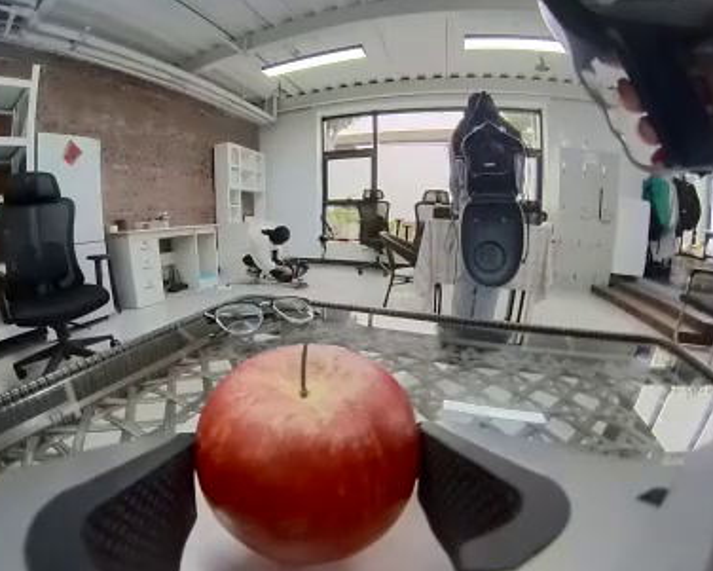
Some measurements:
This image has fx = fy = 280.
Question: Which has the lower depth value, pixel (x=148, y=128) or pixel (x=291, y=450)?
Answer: pixel (x=291, y=450)

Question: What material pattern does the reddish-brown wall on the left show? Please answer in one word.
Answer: Brick

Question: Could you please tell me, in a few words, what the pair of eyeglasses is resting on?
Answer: On the glass-topped table

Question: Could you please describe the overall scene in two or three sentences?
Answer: A gripper holds a red apple at a glass-topped table with a woven pattern beneath the glass, and a pair of eyeglasses lies on it. Behind it is a bright room with a brick wall, large windows, office chairs, white furniture and a dark robot-like machine. A person is crouching in the background, and part of a hand holding a dark object is visible at the upper right.

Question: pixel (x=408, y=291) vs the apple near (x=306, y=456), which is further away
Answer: pixel (x=408, y=291)

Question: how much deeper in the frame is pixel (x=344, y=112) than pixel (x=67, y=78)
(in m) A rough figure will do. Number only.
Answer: 2.7

